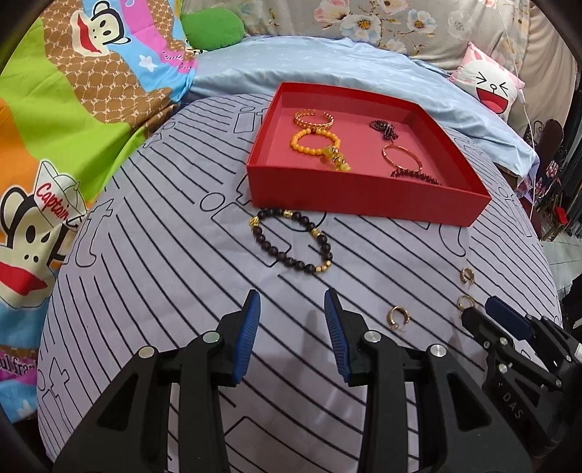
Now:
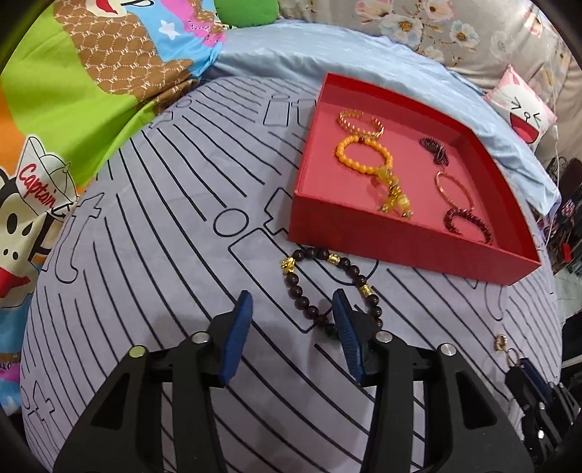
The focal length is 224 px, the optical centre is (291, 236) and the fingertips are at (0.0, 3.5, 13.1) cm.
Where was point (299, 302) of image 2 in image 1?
[263, 245]
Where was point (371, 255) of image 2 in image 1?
[320, 209]
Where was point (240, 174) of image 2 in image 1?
[218, 170]
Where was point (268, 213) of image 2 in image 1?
[239, 191]
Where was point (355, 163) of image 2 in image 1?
[306, 148]
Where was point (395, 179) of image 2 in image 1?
[339, 155]
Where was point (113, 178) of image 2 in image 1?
[119, 187]
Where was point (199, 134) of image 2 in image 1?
[184, 147]
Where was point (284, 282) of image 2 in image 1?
[252, 234]
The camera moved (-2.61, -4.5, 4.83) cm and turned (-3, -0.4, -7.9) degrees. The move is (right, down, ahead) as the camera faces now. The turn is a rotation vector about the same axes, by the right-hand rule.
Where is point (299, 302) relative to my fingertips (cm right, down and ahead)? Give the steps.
In image 1: (263, 245)
Lens distortion: small
Without the rotation = (263, 245) rotated by (3, 0.4, 7.9) degrees = (264, 229)
Shift in y = 229 - 302 = -73 px
Pixels from centre = 229 - 236 = -7 px
Depth = (focal length · move down - pixels from centre · move ahead) / shift = (224 · (-4.5) - (-7) · 4.83) / (-73) = (-1008 - (-33.81)) / (-73) = -974.19 / (-73) = 13.3 cm
Right of the camera ≈ 0.5 cm
Down from the camera ≈ 4.1 cm
From the fingertips = (right, down, depth) - fingertips = (0.5, 4.1, 13.3) - (0.0, 3.5, 13.1) = (0.5, 0.6, 0.2) cm
Between the fingers? yes
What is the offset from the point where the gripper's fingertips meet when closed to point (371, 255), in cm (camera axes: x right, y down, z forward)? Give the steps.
In image 1: (320, 209)
Lens distortion: small
Without the rotation = (320, 209) rotated by (3, 0.4, 7.9) degrees = (326, 201)
Shift in y = 201 - 255 = -54 px
Pixels from centre = 201 - 236 = -35 px
Depth = (focal length · move down - pixels from centre · move ahead) / shift = (224 · (-4.5) - (-35) · 4.83) / (-54) = (-1008 - (-169.05)) / (-54) = -838.95 / (-54) = 15.5 cm
Right of the camera ≈ 5.9 cm
Down from the camera ≈ 1.4 cm
From the fingertips = (right, down, depth) - fingertips = (5.9, 1.4, 15.5) - (0.0, 3.5, 13.1) = (5.9, -2.1, 2.4) cm
Between the fingers? no
